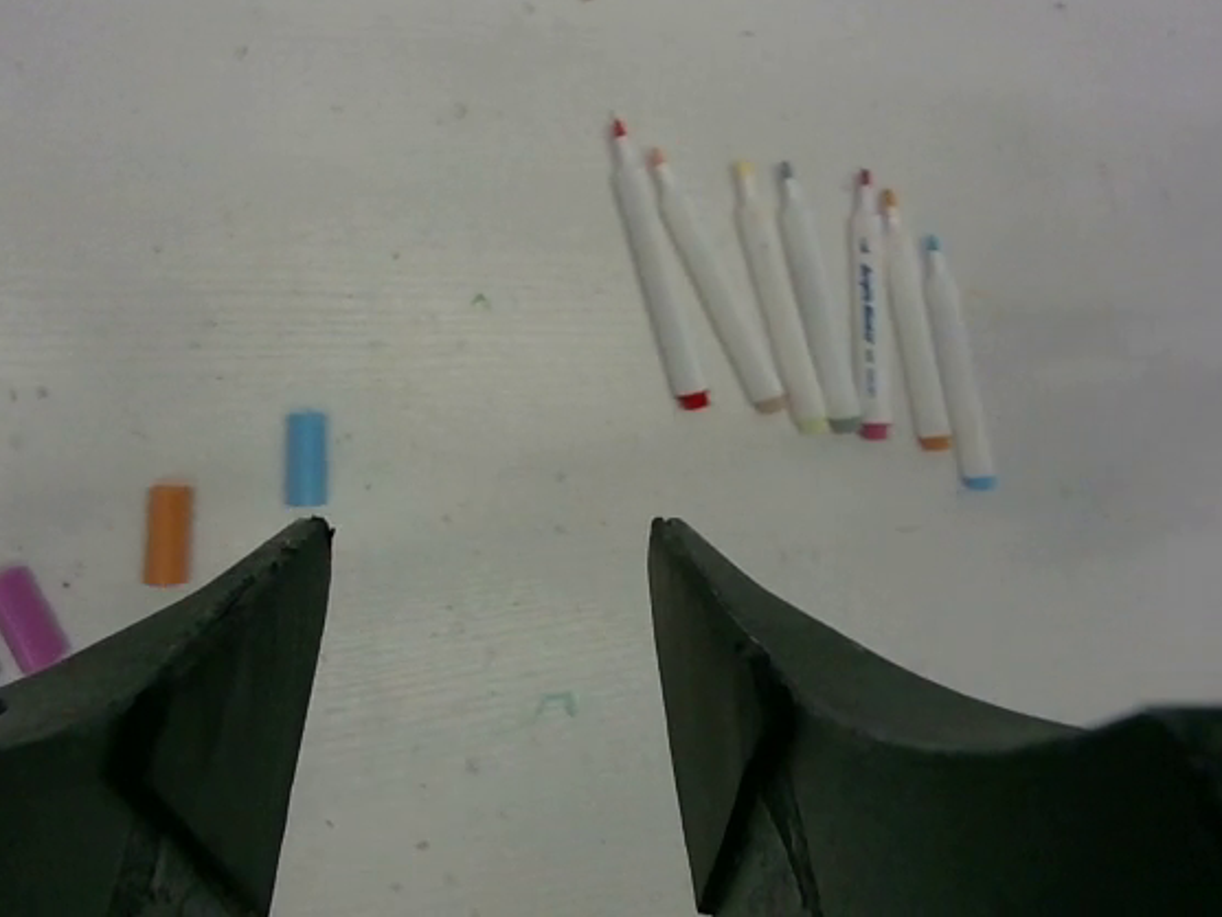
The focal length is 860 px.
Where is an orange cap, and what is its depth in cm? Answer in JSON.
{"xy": [172, 501], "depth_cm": 26.1}
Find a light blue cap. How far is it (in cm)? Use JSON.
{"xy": [308, 433], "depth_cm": 27.9}
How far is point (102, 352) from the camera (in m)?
0.26
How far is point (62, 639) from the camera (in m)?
0.26
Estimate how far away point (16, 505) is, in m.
0.25
